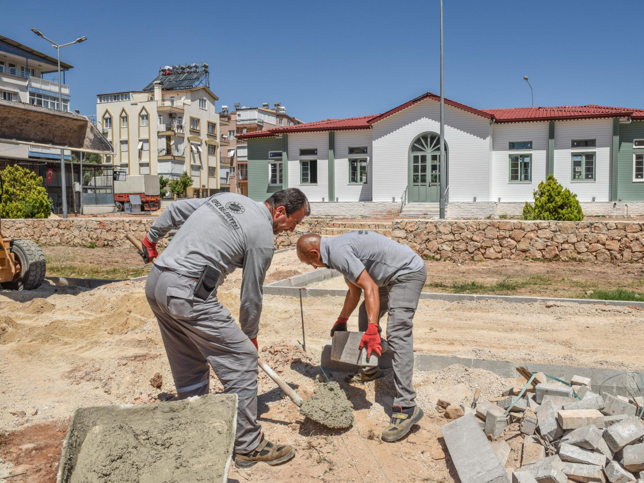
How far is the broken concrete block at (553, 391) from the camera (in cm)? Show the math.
Edges: (535, 393), (572, 392)
Actual size ≈ 28.0 cm
Apparent size = √((572 - 535)² + (393 - 392)²) = 37 px
Focal length ≈ 510 px
Depth = focal length · actual size / apparent size = 510 · 28.0 / 37 = 385.9 cm
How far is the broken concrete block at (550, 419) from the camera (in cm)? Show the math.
Edges: (544, 396), (553, 440)
Actual size ≈ 30.9 cm
Apparent size = √((553 - 544)² + (440 - 396)²) = 45 px
Depth = focal length · actual size / apparent size = 510 · 30.9 / 45 = 350.2 cm
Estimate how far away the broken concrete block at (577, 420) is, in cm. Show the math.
Edges: (557, 419), (603, 418)
Actual size ≈ 29.9 cm
Apparent size = √((603 - 557)² + (419 - 418)²) = 46 px
Depth = focal length · actual size / apparent size = 510 · 29.9 / 46 = 331.5 cm
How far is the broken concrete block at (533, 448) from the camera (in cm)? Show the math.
Edges: (525, 435), (525, 464)
Actual size ≈ 18.8 cm
Apparent size = 464 - 435 = 29 px
Depth = focal length · actual size / apparent size = 510 · 18.8 / 29 = 330.6 cm
